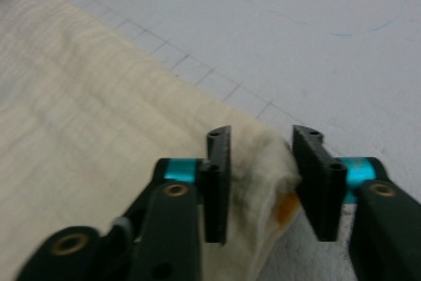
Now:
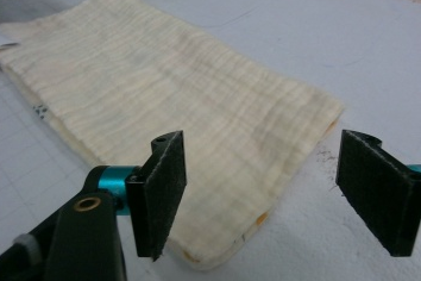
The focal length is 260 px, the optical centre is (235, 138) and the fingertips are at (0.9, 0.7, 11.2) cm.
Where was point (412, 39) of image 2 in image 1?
out of view
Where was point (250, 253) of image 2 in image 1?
out of view
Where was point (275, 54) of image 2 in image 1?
[260, 23]
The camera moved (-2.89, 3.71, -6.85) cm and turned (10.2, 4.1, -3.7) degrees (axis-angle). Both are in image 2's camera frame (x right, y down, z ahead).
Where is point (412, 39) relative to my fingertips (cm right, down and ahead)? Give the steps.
Same point in image 1: out of view, so can't triangulate
Depth by eye ≈ 25.9 cm
Right of the camera ≈ 17.9 cm
Down from the camera ≈ -10.0 cm
From the fingertips = (right, down, depth) - fingertips = (17.9, -10.0, 25.9) - (0.9, 0.7, 11.2) = (17.0, -10.7, 14.7) cm
Between the fingers? no
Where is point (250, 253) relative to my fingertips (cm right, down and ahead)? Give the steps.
Same point in image 1: out of view, so can't triangulate
Depth by eye ≈ 12.8 cm
Right of the camera = (x - centre x) · depth / focal length = (250 - 235) · 12.8 / 260 = 0.7 cm
Down from the camera = (y - centre y) · depth / focal length = (253 - 138) · 12.8 / 260 = 5.7 cm
From the fingertips = (right, down, depth) - fingertips = (0.7, 5.7, 12.8) - (0.9, 0.7, 11.2) = (-0.2, 5.0, 1.6) cm
Between the fingers? no
